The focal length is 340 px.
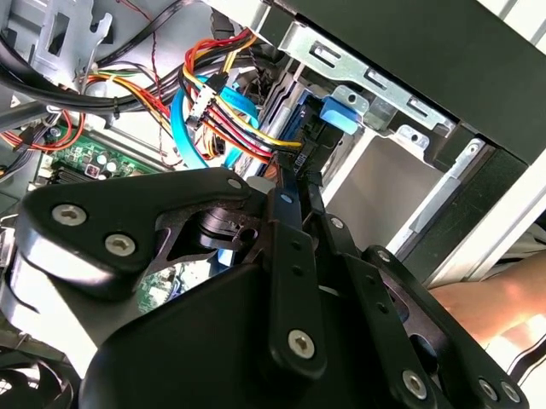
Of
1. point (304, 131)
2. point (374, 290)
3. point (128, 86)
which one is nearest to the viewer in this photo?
point (374, 290)

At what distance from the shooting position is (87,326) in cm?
6.2

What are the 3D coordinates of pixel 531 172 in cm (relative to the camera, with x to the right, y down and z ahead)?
(27.5, -3.2, 35.2)

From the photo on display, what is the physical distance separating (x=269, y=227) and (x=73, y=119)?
0.876 feet

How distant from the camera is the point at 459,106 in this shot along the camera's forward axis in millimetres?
139

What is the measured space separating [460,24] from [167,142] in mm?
249

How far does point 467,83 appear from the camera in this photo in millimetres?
135

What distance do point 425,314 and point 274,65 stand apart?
0.20m

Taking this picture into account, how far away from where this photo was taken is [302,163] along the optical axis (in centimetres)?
16.5

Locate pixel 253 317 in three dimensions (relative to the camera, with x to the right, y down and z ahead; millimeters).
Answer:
(-4, 25, 74)

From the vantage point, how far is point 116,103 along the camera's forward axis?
9.51 inches

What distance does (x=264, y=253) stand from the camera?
91mm

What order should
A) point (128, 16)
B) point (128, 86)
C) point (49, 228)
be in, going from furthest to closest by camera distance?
point (128, 16) > point (128, 86) > point (49, 228)

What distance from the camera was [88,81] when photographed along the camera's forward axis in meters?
0.25

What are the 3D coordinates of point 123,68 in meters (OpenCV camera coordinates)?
(-0.121, -0.110, 0.273)

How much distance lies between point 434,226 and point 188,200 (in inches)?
4.92

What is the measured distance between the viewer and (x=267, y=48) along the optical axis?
0.783 feet

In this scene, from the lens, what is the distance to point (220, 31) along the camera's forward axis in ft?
0.72

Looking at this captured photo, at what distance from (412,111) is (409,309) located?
0.09 m

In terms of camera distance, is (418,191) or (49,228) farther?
(418,191)

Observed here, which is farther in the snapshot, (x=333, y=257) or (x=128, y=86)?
(x=128, y=86)

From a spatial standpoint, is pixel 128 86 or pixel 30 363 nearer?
pixel 128 86

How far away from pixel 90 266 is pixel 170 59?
261 millimetres
